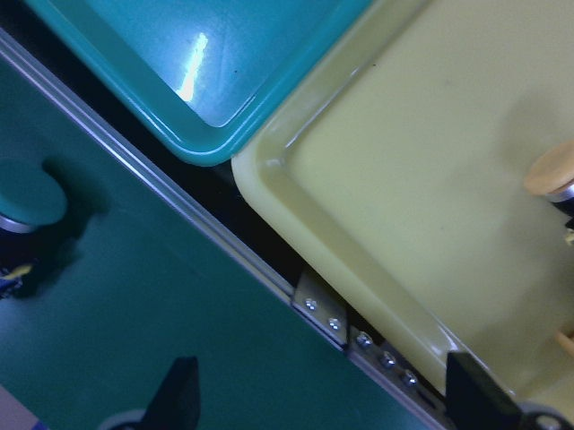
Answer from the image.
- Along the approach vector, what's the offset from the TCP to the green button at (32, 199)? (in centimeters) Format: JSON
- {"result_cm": 5.0}
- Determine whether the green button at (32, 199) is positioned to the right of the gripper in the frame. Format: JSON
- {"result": false}
